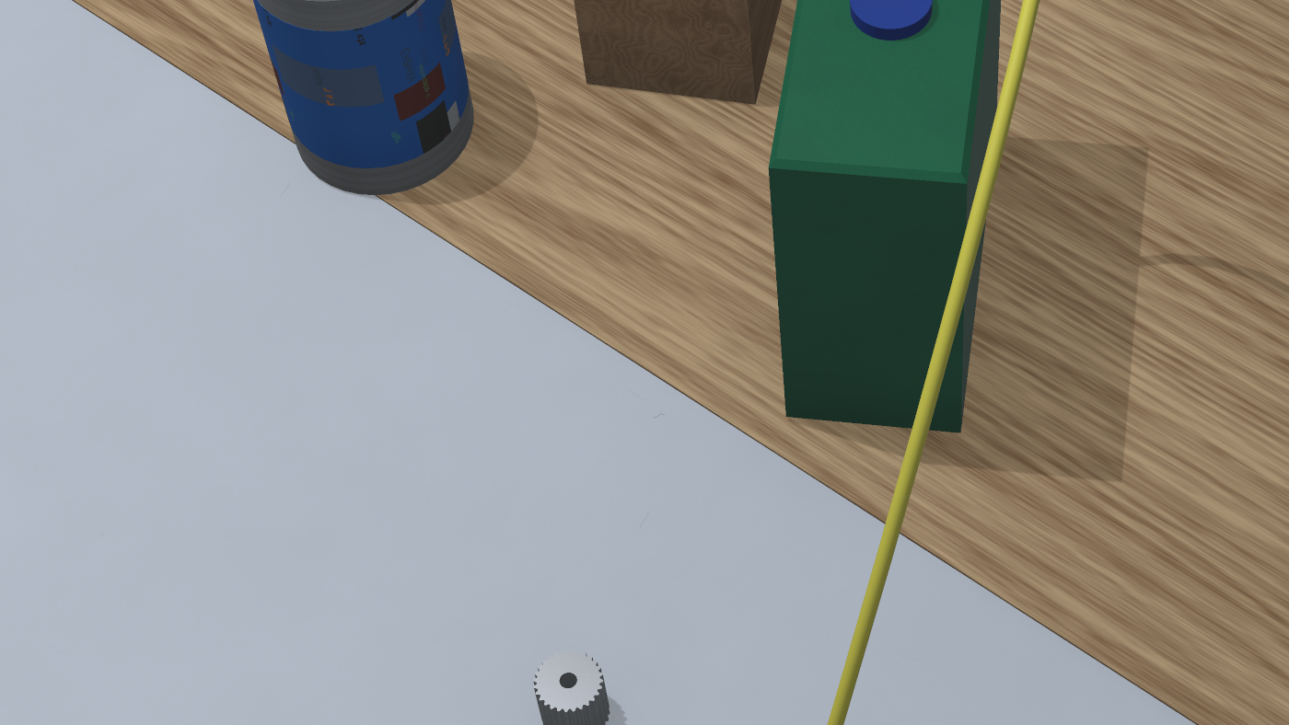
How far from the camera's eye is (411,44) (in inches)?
35.43

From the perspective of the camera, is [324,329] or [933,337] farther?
[324,329]

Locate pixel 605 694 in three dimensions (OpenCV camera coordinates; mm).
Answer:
(-12, 98, 827)

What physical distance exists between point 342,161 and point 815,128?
215mm

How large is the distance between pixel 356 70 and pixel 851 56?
18.1 centimetres

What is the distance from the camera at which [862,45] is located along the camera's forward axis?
0.80 metres

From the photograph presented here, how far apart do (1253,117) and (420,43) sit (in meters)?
0.28

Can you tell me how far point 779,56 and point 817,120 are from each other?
0.19 metres

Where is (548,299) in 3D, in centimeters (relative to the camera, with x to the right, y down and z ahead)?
(-3.2, -2.1, 92.4)

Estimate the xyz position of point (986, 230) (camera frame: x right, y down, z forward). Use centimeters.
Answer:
(11.3, -4.4, 92.5)

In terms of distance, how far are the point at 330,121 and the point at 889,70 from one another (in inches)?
8.48

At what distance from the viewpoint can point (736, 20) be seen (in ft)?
3.04

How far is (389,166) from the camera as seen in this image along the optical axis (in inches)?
37.04

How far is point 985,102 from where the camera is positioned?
2.762 feet

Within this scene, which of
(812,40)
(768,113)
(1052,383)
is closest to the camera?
(812,40)

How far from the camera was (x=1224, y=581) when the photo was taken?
0.84 meters

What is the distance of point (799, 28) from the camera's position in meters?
0.81

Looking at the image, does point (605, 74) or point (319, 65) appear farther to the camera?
point (605, 74)

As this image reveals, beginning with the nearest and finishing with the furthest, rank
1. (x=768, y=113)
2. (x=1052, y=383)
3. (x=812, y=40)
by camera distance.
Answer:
(x=812, y=40), (x=1052, y=383), (x=768, y=113)

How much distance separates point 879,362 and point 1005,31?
0.566ft

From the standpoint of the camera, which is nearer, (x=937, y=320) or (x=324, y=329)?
(x=937, y=320)

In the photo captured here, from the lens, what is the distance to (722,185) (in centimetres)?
94.4

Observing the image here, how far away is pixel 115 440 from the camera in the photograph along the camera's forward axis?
90.8cm
